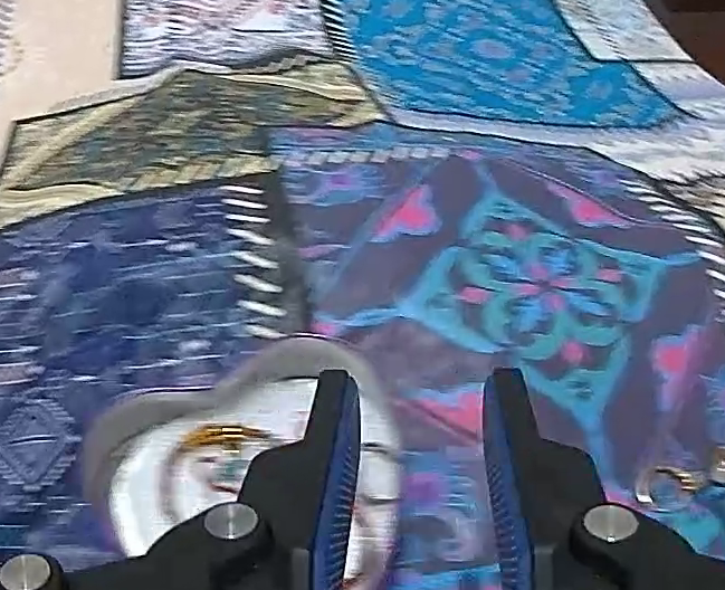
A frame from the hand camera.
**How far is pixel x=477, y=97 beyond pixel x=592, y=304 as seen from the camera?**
0.198 m

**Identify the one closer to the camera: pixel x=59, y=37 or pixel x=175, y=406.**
Pixel x=175, y=406

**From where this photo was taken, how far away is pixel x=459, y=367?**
0.250 m

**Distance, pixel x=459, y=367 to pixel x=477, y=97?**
0.274 m

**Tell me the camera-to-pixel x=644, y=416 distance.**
0.250 m

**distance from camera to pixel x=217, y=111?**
0.359 m

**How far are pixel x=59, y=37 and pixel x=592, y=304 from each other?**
0.443 m

